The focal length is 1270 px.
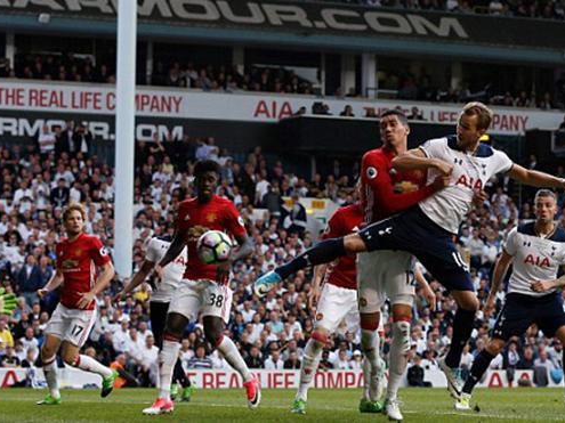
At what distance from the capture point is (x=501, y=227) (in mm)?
39157

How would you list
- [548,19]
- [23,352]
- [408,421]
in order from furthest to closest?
[548,19]
[23,352]
[408,421]

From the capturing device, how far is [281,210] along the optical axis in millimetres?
37571

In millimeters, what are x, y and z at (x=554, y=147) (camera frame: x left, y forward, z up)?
(-9752, 45944, 2295)

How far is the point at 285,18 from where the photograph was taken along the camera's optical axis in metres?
44.6

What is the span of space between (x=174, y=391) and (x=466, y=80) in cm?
3445

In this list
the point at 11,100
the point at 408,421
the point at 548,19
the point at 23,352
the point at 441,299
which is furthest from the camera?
the point at 548,19

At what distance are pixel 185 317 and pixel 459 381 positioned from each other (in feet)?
10.1

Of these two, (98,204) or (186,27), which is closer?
(98,204)

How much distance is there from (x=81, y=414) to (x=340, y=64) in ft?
116

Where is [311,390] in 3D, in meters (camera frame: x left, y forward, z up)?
(-0.54, 24.35, -3.42)

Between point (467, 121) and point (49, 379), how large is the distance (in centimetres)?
714

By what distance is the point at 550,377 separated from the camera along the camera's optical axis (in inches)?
1176

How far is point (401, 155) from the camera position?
11448mm

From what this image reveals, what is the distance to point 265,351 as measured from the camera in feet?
92.8

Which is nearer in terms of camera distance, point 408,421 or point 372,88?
point 408,421

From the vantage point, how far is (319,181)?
41755 millimetres

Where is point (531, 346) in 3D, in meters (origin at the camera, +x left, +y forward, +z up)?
(-5.96, 30.64, -3.23)

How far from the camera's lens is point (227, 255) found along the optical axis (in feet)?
41.6

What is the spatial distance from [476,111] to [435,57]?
3717 cm

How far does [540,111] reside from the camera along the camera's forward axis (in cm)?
4738

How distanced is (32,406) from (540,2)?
37783 millimetres
